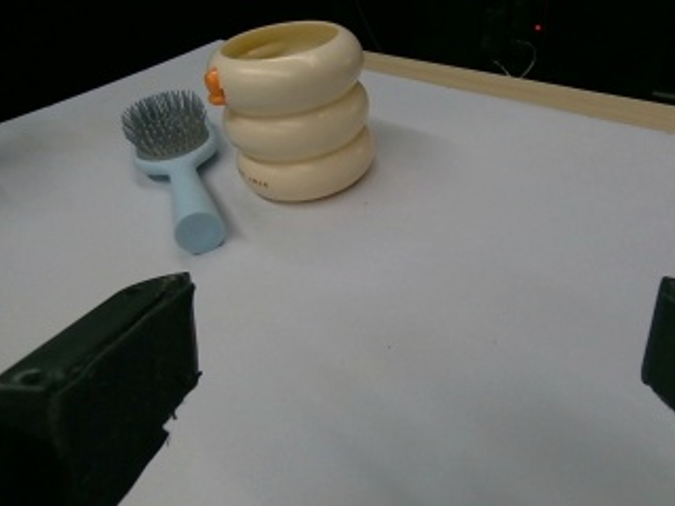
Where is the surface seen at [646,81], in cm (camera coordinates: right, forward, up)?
(86.5, 121.1, 48.2)

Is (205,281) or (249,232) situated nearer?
(205,281)

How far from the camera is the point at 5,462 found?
59mm

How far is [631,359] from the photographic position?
19.3cm

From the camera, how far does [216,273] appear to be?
0.289 metres

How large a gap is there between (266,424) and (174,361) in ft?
0.445

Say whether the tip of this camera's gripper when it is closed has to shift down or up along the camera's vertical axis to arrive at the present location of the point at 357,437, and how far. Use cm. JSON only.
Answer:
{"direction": "down", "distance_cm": 7.1}

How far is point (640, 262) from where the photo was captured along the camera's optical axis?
23.4 centimetres

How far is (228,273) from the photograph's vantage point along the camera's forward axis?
28.7 cm

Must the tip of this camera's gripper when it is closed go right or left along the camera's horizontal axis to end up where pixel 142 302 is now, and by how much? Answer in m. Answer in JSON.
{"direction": "left", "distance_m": 0.049}

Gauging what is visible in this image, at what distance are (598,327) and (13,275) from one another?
35.9 cm

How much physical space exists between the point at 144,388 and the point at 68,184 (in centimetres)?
40.0

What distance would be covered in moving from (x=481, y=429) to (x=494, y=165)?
0.677 ft

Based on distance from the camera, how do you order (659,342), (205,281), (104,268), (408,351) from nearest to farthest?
(659,342) → (408,351) → (205,281) → (104,268)

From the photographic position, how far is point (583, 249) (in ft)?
0.815

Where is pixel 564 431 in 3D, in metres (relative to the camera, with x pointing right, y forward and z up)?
(0.091, 0.176, -0.071)

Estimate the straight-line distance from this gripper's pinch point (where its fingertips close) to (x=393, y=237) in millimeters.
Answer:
176

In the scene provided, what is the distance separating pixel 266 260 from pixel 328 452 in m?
0.133

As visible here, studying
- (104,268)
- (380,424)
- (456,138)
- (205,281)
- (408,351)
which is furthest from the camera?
(456,138)

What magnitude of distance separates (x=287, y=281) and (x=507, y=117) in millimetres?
243

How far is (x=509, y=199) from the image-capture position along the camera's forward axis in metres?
0.295

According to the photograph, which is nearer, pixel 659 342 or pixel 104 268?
pixel 659 342

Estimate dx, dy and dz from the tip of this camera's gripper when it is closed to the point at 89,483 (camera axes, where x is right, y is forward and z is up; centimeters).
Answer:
(-5.0, -4.8, -2.4)

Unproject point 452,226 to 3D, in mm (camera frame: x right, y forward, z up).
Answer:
(73, 284, 17)

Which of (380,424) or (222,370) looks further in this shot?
(222,370)

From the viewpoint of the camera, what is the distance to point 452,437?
18.3 centimetres

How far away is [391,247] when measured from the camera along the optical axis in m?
0.279
